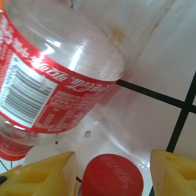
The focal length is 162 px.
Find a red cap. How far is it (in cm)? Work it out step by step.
Position in the image: (111, 179)
Opposite edges: (83, 174), (141, 174)
Apparent size = 141 − 83 = 58 px
Physical size ≈ 2.7 cm
Depth = focal length × physical size / apparent size = 162 × 2.7 / 58 = 7.5 cm
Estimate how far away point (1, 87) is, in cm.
7.0
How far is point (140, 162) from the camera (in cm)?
10.6
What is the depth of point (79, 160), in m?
0.14
